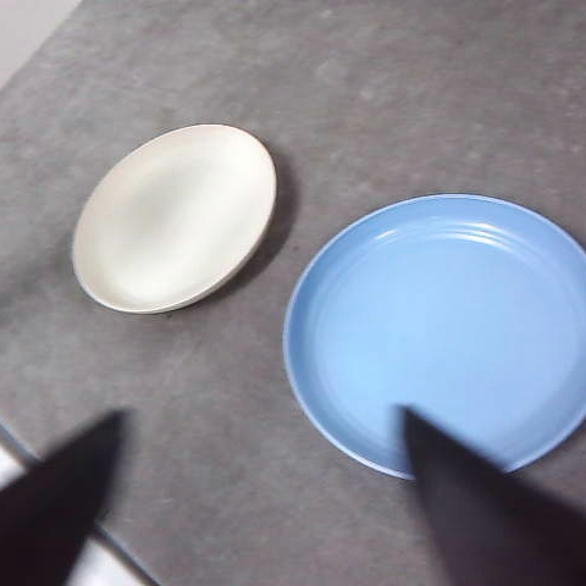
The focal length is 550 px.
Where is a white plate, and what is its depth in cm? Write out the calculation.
Pixel: (177, 217)
Endpoints: (95, 300), (256, 138)
Span in pixels = √((256 − 95)² + (300 − 138)²) = 228 px
Physical span ≈ 20.1 cm
Depth = focal length × physical span / span in pixels = 550 × 20.1 / 228 = 48.5 cm
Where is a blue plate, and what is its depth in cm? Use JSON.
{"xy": [451, 329], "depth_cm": 36.7}
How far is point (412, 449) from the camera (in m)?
0.106
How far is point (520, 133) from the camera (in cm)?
42.5
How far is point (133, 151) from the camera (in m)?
0.551
